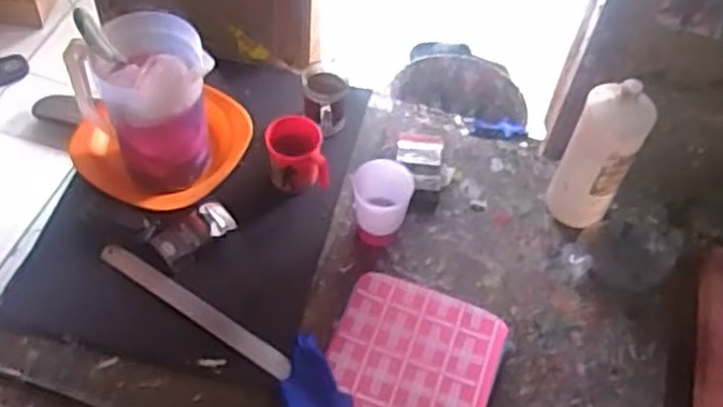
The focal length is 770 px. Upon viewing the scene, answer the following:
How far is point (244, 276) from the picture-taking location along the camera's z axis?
103.2 centimetres

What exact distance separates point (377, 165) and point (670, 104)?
1.457 ft

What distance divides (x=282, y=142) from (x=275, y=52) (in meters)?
0.27

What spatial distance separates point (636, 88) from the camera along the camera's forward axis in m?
0.92

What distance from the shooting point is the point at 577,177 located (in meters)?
1.03

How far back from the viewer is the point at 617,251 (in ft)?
3.50

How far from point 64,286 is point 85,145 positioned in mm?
202

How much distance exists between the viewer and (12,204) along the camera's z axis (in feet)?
6.43

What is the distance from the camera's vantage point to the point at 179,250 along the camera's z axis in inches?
40.43

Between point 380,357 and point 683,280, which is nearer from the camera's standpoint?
point 380,357

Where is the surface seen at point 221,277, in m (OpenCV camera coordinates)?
(-0.186, 0.099, 1.030)

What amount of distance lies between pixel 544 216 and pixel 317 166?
0.33 meters

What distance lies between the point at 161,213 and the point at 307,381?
0.32m

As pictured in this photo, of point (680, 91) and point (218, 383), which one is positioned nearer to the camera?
point (218, 383)

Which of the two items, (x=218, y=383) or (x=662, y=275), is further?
(x=662, y=275)

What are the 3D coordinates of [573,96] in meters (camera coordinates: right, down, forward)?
(0.326, -0.165, 1.186)

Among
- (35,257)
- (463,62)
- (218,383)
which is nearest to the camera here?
(218,383)

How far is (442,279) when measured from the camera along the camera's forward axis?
1.04 metres

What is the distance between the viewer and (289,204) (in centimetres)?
107.6

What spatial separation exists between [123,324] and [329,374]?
0.906 ft

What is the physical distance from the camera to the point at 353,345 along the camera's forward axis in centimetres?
95.7

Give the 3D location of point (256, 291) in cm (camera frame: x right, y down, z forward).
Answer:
(-13.9, 11.6, 102.2)

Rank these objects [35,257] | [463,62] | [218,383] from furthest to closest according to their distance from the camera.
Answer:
[463,62] → [35,257] → [218,383]
